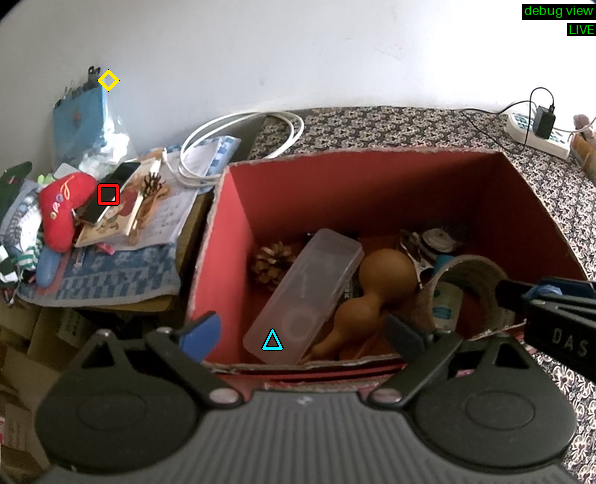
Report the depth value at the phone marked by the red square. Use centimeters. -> About 42.2 centimetres
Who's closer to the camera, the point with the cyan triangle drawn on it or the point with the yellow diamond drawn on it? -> The point with the cyan triangle drawn on it
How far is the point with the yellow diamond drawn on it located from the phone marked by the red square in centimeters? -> About 33.3 centimetres
